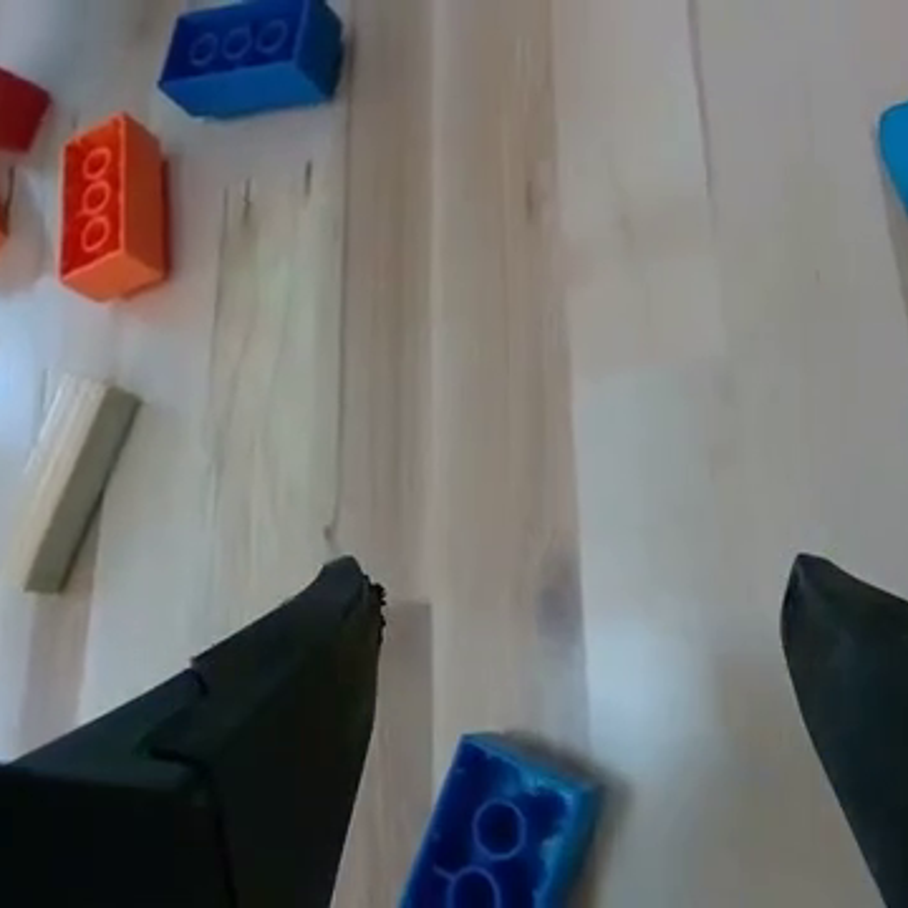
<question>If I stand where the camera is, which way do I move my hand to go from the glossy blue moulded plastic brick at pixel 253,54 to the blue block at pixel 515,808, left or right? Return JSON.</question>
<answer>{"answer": "right"}</answer>
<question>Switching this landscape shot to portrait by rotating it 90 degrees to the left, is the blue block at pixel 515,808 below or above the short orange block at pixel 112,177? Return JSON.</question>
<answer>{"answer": "above"}</answer>
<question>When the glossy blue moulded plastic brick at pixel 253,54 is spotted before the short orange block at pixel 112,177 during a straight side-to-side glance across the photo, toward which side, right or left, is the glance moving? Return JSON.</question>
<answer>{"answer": "left"}</answer>
